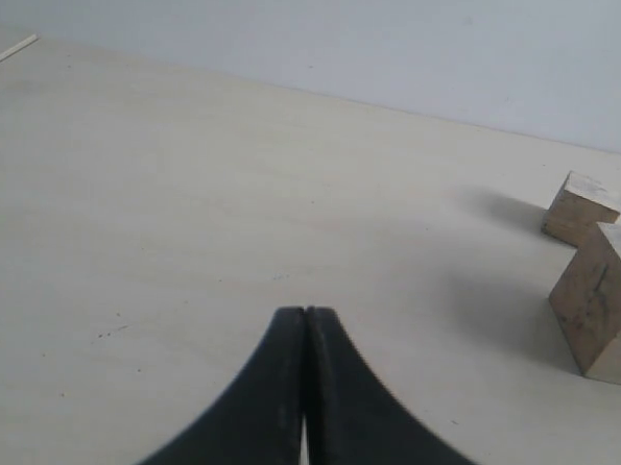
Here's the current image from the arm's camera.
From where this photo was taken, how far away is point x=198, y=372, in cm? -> 31 cm
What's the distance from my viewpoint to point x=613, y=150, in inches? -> 27 in
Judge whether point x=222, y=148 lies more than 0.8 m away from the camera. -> no
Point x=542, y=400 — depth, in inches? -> 13 in
